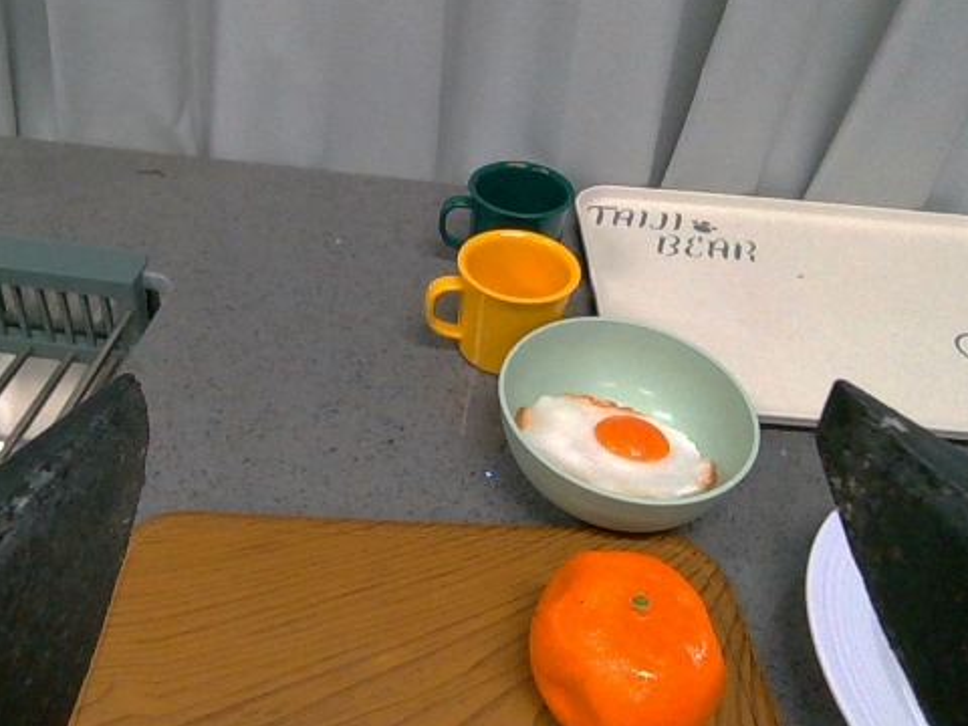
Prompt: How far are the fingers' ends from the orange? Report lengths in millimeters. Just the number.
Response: 242

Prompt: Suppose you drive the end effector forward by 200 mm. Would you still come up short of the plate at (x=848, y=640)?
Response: nope

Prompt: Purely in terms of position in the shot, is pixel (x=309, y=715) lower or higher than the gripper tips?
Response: lower

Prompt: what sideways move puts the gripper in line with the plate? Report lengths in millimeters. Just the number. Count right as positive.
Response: +183

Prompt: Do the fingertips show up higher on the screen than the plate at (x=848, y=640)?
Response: yep

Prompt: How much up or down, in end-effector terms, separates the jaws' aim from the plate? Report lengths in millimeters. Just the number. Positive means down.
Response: +249

